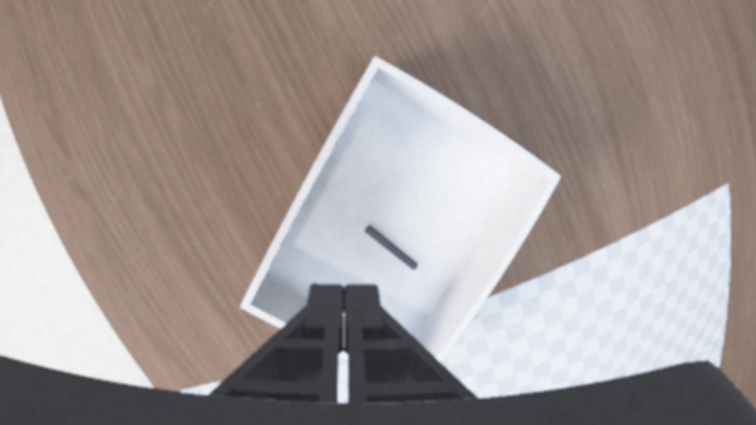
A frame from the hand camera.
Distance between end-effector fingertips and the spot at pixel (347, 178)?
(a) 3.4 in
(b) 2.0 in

(a)

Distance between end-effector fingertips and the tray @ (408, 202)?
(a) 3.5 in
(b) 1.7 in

(a)

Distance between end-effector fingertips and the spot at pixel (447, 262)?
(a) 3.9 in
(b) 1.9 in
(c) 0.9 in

(a)

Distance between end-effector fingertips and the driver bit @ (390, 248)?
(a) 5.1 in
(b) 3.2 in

(b)

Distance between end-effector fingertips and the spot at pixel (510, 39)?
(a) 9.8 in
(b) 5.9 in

(b)

